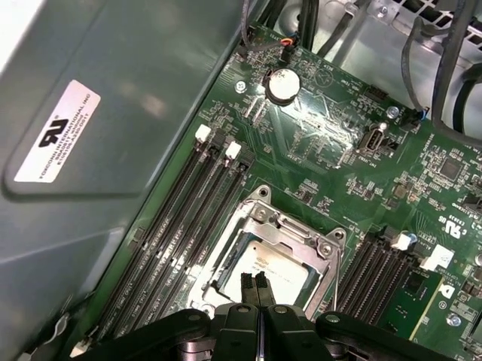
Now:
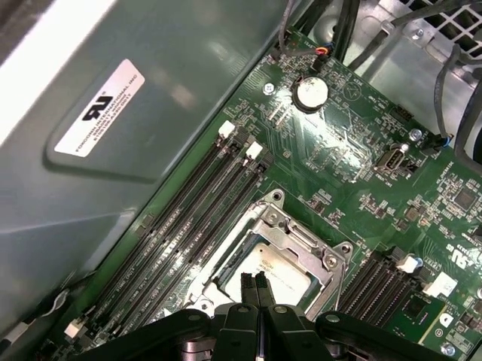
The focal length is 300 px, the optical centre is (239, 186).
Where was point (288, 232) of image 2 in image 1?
[278, 227]
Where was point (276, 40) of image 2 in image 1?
[240, 38]
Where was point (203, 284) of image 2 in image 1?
[202, 289]
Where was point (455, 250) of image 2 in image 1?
[447, 221]
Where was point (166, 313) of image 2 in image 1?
hidden
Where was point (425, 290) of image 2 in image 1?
[422, 265]
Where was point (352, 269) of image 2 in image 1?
[348, 254]
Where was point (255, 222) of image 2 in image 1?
[245, 221]
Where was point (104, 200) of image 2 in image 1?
[86, 221]
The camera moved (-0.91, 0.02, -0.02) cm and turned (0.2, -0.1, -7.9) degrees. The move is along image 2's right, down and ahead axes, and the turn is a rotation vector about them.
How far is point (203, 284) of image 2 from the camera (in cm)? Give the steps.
In image 1: (202, 289)
Lens distortion: small
Without the rotation = (202, 289) rotated by (-0.2, 0.1, 7.9) degrees = (189, 284)
Disparity in x = 189 - 203 = -14 px
Pixels from centre = 189 - 239 = -50 px
Depth = (focal length * move right - pixels from centre * move ahead) / disparity = (300 * (-0.91) - (-50) * (-0.02)) / (-14) = (-273 - 1) / (-14) = -274 / (-14) = 19.6 cm
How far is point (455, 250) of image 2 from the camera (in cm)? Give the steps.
In image 1: (447, 221)
Lens distortion: small
Without the rotation = (447, 221) rotated by (-0.2, 0.1, 7.9) degrees = (441, 250)
Disparity in x = 441 - 455 = -14 px
Pixels from centre = 441 - 239 = 202 px
Depth = (focal length * move right - pixels from centre * move ahead) / disparity = (300 * (-0.91) - 202 * (-0.02)) / (-14) = (-273 - (-4.04)) / (-14) = -268.96 / (-14) = 19.2 cm
